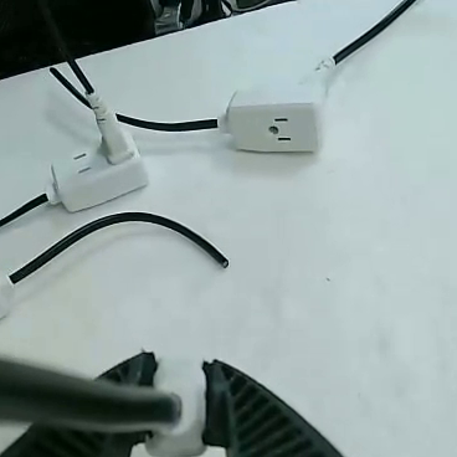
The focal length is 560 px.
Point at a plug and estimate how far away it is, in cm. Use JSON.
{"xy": [275, 118], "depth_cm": 26.7}
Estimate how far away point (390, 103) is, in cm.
28.5
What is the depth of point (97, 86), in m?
0.346
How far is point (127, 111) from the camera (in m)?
0.329
